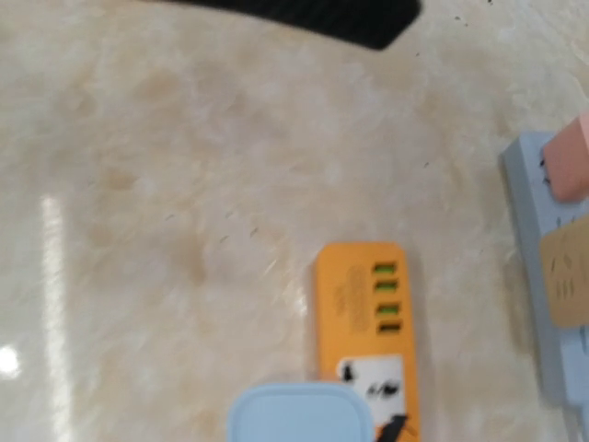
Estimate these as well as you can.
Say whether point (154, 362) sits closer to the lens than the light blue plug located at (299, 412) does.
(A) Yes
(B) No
B

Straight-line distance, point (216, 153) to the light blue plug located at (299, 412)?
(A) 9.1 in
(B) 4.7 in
A

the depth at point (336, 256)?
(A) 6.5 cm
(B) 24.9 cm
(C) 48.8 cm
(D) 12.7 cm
B

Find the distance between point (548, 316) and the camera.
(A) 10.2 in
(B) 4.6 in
A

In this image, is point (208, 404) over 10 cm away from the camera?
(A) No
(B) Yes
B

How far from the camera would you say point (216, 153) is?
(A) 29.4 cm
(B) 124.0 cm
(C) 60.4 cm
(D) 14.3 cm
A

